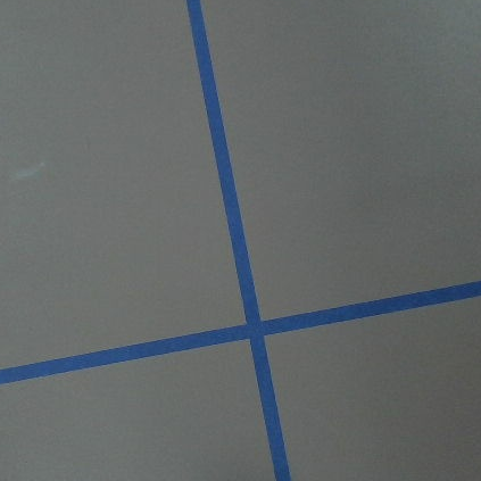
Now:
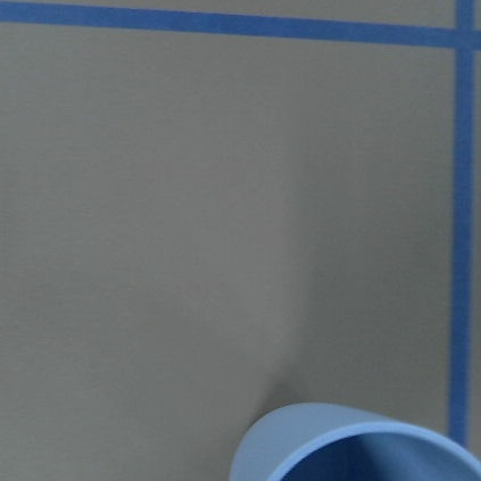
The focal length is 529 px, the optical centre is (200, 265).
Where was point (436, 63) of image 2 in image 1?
[238, 351]
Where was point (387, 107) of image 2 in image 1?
[209, 389]
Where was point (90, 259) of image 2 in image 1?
out of view
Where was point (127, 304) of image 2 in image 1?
out of view
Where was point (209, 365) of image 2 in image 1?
out of view
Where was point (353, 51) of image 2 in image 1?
[179, 355]
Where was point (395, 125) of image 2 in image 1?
[217, 401]
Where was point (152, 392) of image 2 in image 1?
out of view
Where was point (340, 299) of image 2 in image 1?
out of view
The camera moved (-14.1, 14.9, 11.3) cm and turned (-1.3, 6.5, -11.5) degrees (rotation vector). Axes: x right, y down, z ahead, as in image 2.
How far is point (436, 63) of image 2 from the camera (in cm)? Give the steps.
In image 1: (238, 351)
Lens distortion: small
With the camera's turn undone = (238, 351) rotated by (1.3, -6.5, 11.5) degrees = (162, 339)
Shift in y = 339 - 63 = 276 px
Pixels from centre = 339 - 265 = 74 px
Depth = (focal length * move down - pixels from centre * move ahead) / shift = (529 * 14.9 - 74 * 11.3) / 276 = (7882.1 - 836.2) / 276 = 7045.9 / 276 = 25.5 cm
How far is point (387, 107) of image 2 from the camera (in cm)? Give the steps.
In image 1: (209, 389)
Lens distortion: small
With the camera's turn undone = (209, 389) rotated by (1.3, -6.5, 11.5) degrees = (126, 371)
Shift in y = 371 - 107 = 264 px
Pixels from centre = 371 - 265 = 106 px
Depth = (focal length * move down - pixels from centre * move ahead) / shift = (529 * 14.9 - 106 * 11.3) / 264 = (7882.1 - 1197.8) / 264 = 6684.3 / 264 = 25.3 cm
